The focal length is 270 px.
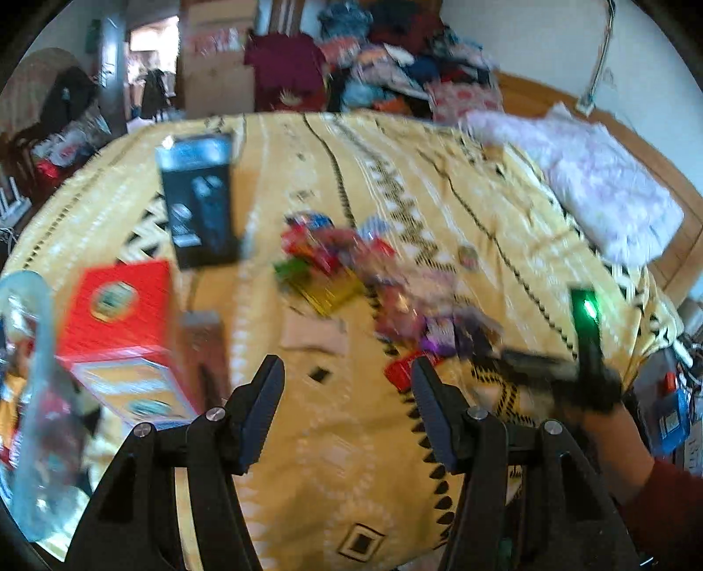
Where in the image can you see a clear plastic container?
[35, 395]

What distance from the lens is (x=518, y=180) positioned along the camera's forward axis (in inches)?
25.26

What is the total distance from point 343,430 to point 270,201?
431mm

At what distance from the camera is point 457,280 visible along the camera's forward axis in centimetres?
42.8

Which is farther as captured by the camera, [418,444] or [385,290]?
[385,290]

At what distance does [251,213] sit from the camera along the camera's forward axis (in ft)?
1.50

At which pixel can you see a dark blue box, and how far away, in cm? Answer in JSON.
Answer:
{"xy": [198, 198], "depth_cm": 28.9}

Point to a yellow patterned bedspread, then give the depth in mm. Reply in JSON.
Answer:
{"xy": [343, 461], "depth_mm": 220}

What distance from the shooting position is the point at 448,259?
0.47 meters

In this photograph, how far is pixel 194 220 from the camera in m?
0.31

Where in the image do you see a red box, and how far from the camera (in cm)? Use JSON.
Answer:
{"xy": [119, 316], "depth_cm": 11.1}

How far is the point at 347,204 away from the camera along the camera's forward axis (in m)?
0.54

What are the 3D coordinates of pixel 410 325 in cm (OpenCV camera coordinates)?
(7.6, 4.1, 33.2)

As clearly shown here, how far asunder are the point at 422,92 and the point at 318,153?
37.92 inches

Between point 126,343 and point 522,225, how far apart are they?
2.632 ft

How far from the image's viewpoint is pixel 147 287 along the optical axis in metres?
0.13

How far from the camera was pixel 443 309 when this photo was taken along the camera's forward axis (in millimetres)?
380

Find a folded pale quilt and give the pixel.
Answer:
(606, 185)

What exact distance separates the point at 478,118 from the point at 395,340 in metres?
0.94

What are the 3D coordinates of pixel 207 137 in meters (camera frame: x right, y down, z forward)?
(-0.176, -0.192, 0.259)

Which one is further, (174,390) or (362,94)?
(362,94)

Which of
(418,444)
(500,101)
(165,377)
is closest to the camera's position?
(165,377)
